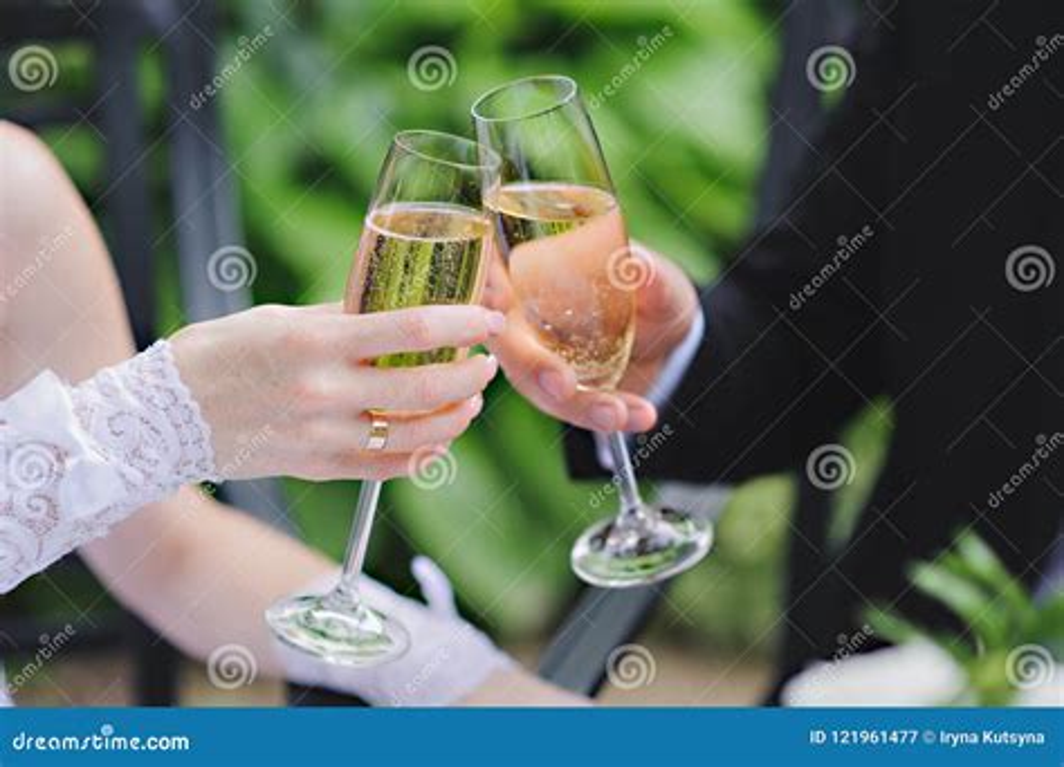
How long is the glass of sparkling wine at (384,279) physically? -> 22.5 cm.
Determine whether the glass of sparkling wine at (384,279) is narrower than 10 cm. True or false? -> True.
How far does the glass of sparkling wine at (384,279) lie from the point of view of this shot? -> 105.1 cm.
